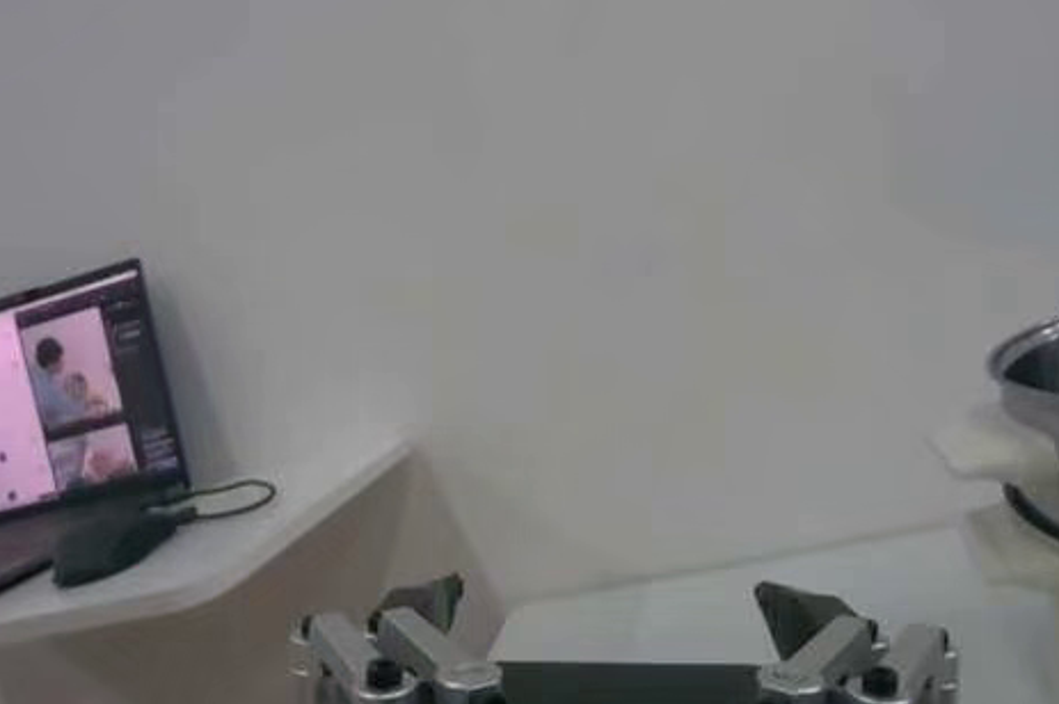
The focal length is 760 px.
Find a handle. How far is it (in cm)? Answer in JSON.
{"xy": [986, 446], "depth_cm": 36.4}
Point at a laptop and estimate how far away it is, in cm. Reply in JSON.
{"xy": [33, 380], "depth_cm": 83.0}
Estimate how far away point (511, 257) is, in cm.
74.4
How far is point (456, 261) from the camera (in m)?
0.756
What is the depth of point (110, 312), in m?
0.800
